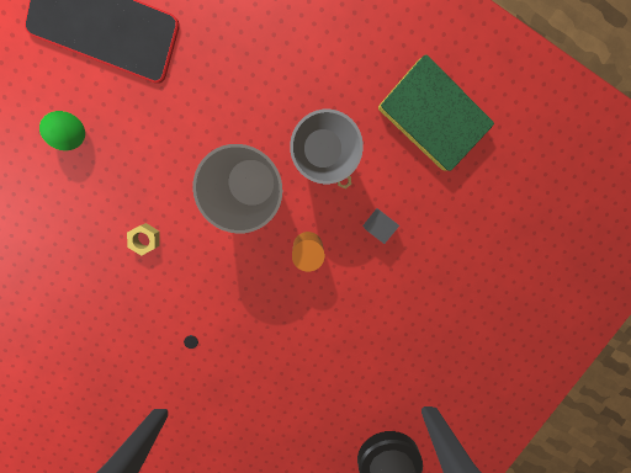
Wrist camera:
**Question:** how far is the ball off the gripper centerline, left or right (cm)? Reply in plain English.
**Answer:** For the ball: 26.3 centimetres to the left.

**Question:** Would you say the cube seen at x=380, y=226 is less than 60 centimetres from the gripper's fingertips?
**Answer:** Yes.

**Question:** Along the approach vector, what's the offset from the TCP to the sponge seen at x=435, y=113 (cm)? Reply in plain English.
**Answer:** 31.1 centimetres along the approach axis.

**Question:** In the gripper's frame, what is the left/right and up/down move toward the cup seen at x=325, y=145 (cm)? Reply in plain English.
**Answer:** Shift it 1.9 centimetres to the right and 11.9 centimetres up.

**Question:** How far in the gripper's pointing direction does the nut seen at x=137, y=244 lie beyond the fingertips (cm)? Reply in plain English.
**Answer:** Roughly 32.0 centimetres.

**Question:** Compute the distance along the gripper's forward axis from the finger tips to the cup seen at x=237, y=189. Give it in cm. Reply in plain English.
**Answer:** 32.7 centimetres more.

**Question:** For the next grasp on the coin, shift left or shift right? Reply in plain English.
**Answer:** The coin? left.

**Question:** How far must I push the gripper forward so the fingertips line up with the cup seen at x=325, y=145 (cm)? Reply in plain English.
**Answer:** 32.9 centimetres more.

